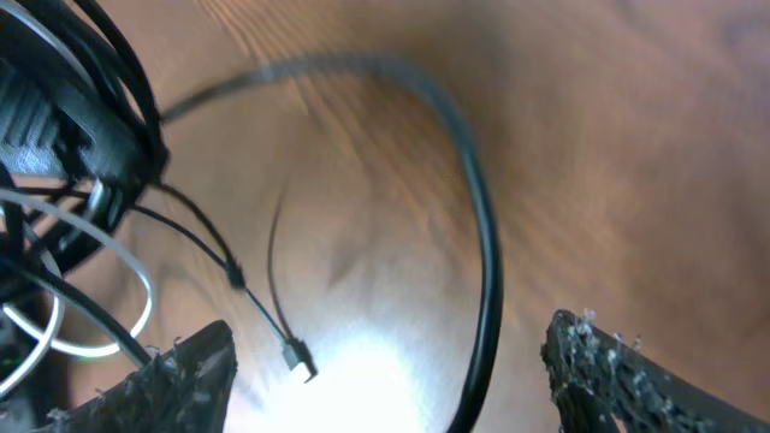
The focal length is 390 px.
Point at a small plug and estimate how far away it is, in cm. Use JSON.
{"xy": [297, 359], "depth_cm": 31.0}
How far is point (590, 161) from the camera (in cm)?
27.0
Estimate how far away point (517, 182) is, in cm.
28.5
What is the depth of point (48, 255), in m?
0.135
